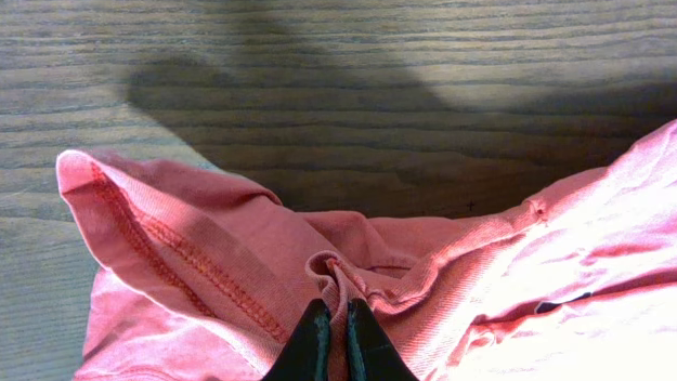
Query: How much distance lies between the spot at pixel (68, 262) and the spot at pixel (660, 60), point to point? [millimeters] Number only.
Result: 396
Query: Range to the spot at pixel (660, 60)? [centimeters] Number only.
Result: 23.6
